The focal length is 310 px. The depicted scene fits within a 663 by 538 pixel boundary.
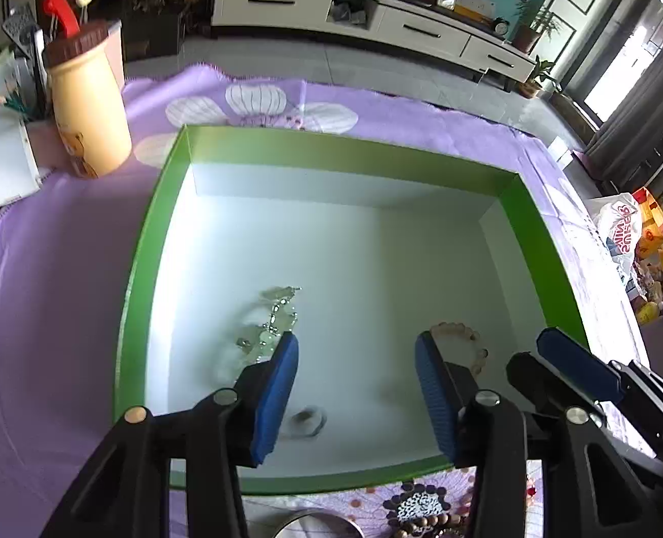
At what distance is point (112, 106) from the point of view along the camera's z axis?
196 millimetres

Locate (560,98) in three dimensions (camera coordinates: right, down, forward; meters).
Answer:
(1.959, -1.478, 1.863)

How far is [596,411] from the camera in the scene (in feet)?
0.26

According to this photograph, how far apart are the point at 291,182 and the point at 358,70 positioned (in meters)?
1.44

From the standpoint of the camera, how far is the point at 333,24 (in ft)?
4.19

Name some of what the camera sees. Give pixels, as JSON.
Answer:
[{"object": "small dark hair tie", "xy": [309, 417]}, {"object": "purple flowered cloth", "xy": [51, 293]}]

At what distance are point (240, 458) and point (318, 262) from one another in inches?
6.94

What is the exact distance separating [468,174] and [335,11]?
1646mm

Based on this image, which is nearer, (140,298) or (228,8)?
(140,298)

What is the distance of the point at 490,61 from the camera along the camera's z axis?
1479mm

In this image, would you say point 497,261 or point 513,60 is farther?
point 513,60

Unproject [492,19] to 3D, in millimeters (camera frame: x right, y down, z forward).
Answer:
(1038, -1673, 1376)

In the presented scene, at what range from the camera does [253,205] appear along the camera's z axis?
0.803 feet

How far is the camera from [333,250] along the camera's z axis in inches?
9.46

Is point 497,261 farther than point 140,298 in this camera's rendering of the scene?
Yes

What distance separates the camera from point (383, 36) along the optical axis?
1.36 m

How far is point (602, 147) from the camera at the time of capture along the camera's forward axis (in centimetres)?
143.0

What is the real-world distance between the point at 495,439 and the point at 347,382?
0.466 feet
